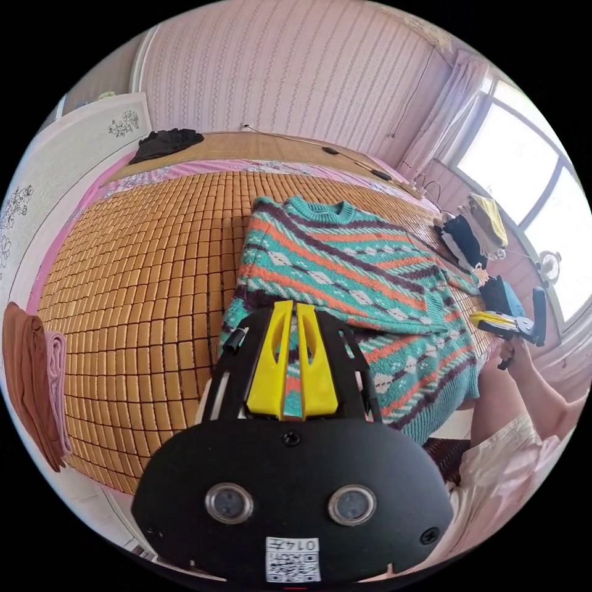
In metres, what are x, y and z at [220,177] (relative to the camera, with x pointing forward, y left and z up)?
(0.496, 0.285, 0.444)

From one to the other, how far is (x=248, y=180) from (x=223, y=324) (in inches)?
21.76

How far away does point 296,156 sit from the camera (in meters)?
0.79

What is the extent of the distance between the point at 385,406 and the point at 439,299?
34.1 centimetres

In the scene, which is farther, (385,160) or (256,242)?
(385,160)

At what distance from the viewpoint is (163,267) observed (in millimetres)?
283

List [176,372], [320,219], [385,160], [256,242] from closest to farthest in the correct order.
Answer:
1. [176,372]
2. [256,242]
3. [320,219]
4. [385,160]

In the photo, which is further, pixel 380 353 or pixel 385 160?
pixel 385 160

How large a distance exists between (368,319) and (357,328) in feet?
0.09

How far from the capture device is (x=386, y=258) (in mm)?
430

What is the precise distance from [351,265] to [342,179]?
64.4cm

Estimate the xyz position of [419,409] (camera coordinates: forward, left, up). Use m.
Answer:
(0.229, -0.212, -0.192)

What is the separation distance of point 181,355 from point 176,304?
0.293ft

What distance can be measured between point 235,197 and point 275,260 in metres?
0.31

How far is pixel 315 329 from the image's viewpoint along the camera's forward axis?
3.86 inches

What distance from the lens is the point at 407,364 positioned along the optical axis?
0.849 feet

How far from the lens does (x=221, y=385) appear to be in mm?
66

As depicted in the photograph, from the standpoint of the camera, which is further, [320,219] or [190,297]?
[320,219]

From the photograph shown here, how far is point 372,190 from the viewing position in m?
0.75

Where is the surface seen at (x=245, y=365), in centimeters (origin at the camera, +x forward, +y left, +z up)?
(7.5, 2.5, -3.0)

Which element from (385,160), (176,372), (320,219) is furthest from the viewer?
(385,160)

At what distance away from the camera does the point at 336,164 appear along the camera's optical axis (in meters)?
0.86

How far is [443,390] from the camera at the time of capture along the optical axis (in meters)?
0.26
